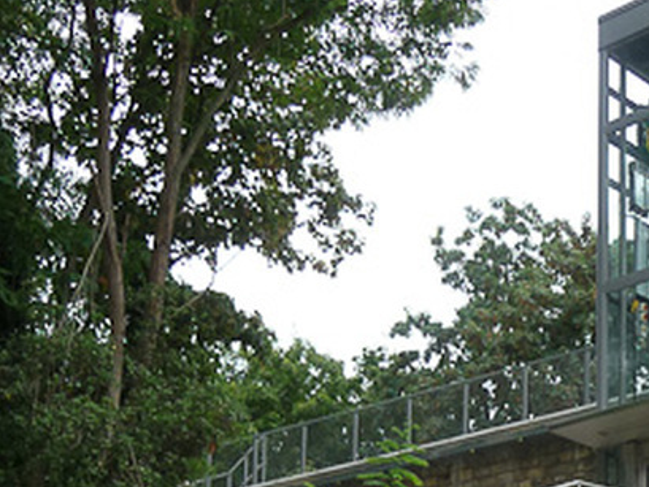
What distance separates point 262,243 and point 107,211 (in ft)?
12.9

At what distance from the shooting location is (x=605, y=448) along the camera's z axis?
22.1 meters

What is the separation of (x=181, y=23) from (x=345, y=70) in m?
3.11

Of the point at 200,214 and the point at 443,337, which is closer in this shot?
the point at 200,214

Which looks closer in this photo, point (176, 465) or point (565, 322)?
point (176, 465)

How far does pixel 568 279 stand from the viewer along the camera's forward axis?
1330 inches

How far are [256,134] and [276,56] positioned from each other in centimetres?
136

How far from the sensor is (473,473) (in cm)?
2496

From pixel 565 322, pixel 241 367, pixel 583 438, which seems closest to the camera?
pixel 583 438

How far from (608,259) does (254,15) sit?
4.93 m

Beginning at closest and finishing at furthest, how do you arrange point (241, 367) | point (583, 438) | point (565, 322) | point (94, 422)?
point (94, 422) → point (583, 438) → point (565, 322) → point (241, 367)

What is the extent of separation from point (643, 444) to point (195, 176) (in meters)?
6.10

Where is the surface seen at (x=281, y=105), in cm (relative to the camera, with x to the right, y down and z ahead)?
(-51, -165, 2304)

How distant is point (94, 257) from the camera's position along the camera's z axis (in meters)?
19.8

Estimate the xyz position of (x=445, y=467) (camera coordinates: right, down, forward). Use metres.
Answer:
(1.59, 2.96, 25.35)

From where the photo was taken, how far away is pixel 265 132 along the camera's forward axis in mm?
23103

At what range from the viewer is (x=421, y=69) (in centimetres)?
2249

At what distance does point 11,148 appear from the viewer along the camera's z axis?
20.8 meters

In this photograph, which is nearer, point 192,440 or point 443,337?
point 192,440

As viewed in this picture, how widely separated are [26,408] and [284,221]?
6.24 metres

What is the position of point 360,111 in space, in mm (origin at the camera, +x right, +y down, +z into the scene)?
(434, -1566, 22881)

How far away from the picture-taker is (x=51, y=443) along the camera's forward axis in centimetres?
1742

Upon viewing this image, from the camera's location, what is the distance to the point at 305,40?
72.4 ft
